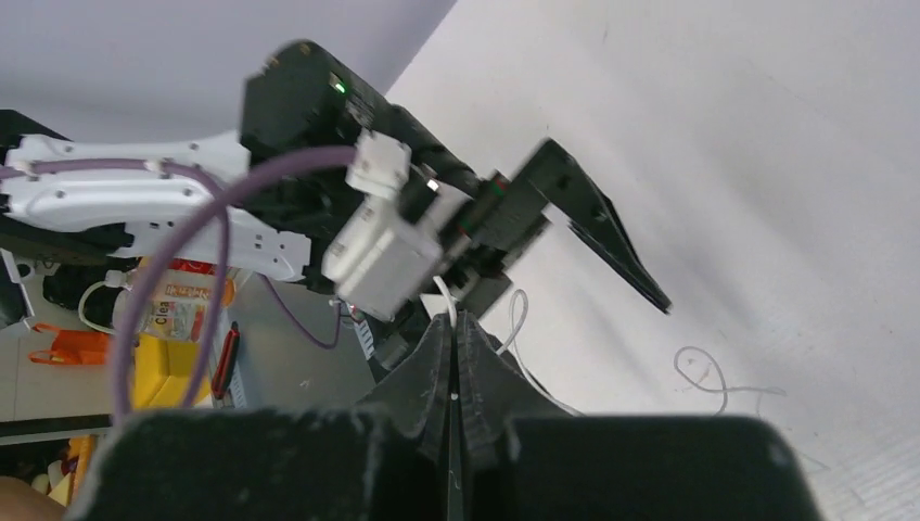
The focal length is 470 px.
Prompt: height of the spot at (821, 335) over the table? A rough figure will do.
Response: 0 centimeters

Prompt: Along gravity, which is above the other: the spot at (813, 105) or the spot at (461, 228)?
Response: the spot at (461, 228)

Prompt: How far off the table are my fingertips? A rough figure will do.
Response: 35 centimeters

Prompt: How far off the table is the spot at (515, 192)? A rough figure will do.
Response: 28 centimeters

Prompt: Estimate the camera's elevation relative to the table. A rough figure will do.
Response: 47 centimeters

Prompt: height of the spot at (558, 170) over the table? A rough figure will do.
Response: 28 centimeters

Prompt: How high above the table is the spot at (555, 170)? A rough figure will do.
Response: 28 centimeters

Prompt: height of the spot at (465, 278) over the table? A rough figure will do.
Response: 25 centimeters

